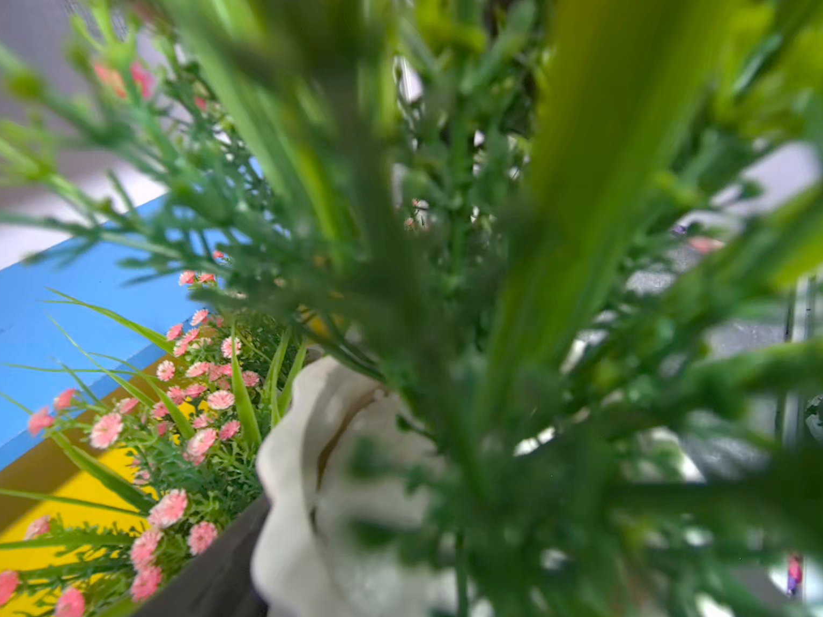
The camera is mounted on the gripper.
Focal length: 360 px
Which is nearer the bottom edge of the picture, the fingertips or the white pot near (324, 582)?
the white pot near (324, 582)
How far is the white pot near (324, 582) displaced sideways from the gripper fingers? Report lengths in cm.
2.5 centimetres to the left
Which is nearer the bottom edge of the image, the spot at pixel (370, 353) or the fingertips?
the fingertips
